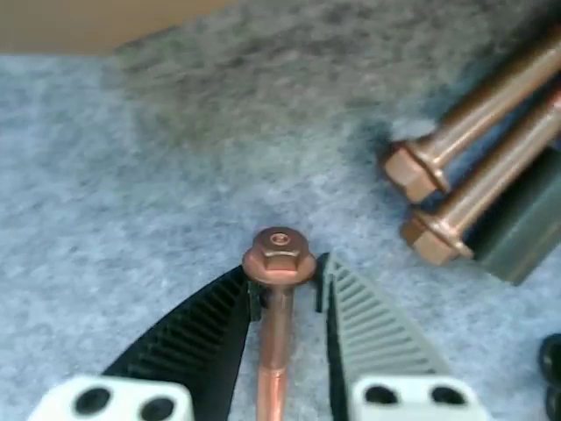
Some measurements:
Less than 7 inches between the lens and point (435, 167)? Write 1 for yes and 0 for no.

1

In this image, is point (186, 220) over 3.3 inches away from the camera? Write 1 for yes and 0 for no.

1

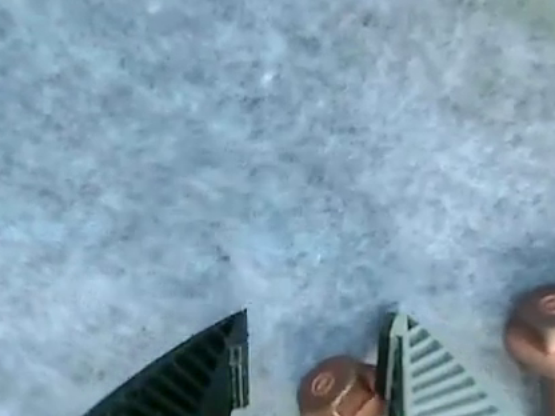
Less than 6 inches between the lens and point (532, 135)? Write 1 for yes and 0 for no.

1

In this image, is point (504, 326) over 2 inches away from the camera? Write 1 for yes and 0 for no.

1

